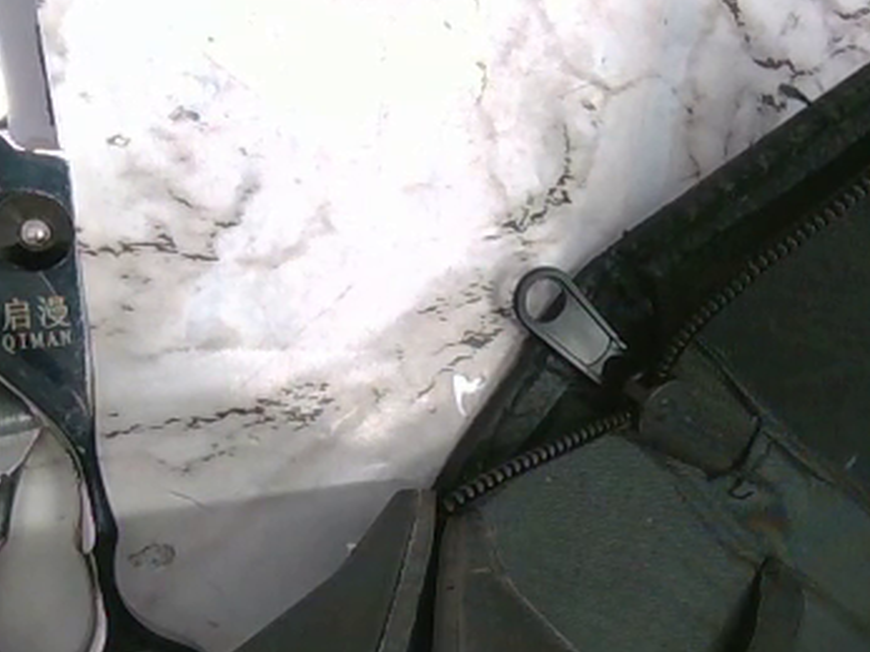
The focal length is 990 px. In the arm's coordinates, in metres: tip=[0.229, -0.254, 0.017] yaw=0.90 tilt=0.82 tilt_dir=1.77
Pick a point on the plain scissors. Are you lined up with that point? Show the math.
Plain scissors: at (18, 176)
Where the gripper would land, going straight down: (412, 520)
Gap right in the image ≈ -0.052 m
Gap up in the image ≈ 0.054 m
Image right, in the arm's axes = (cos(yaw), sin(yaw)) = (cos(0.90), sin(0.90)) = (0.622, 0.783)
Image up, in the arm's axes = (-sin(yaw), cos(yaw)) = (-0.783, 0.622)
Move = gap right · image right + gap up · image up = -0.052 · (0.622, 0.783) + 0.054 · (-0.783, 0.622) = (-0.075, -0.007) m
Goal = tip + move = (0.229, -0.254) + (-0.075, -0.007) = (0.154, -0.261) m
Length of the move = √((-0.075)² + (-0.007)²) = 0.075 m
Lined up (within 0.02 m)? 0.075 ≥ 0.02, so no
